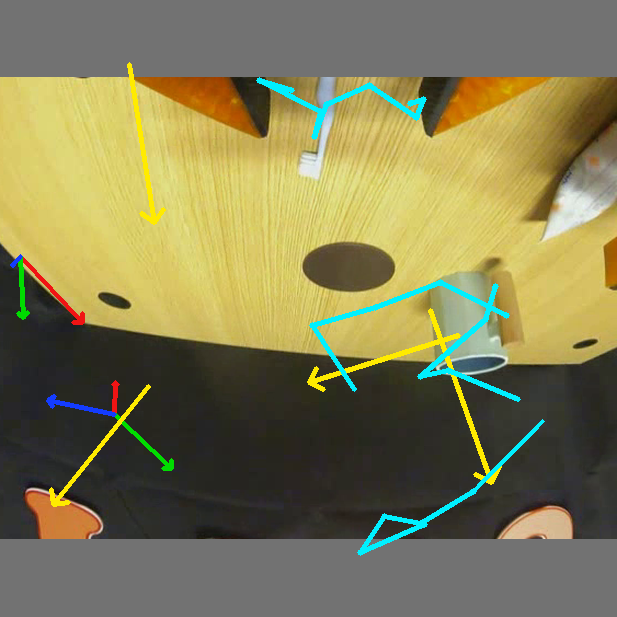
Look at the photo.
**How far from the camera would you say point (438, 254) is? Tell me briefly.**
0.308 m or so.

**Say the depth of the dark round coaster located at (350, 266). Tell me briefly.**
Close to 0.343 m.

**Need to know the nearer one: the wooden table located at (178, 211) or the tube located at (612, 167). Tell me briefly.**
The tube, by the look of it.

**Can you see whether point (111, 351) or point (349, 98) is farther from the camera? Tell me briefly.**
Point (111, 351) is the more distant one.

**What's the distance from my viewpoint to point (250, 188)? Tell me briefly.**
Point (250, 188) sits about 0.249 m away.

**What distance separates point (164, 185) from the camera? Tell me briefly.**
I'd say 0.249 m.

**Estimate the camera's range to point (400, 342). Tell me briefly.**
Estimated at 0.542 m.

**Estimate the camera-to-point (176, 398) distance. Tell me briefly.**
Around 0.535 m.

